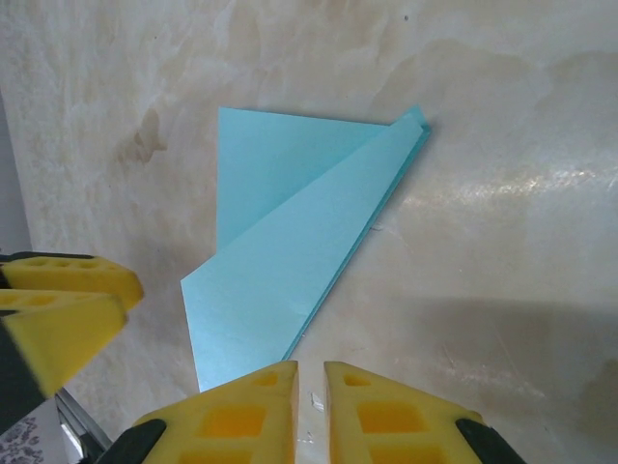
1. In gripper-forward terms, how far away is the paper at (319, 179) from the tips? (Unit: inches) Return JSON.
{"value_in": 2.3}
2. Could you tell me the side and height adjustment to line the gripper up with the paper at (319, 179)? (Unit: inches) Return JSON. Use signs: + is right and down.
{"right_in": 0.1, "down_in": -1.3}
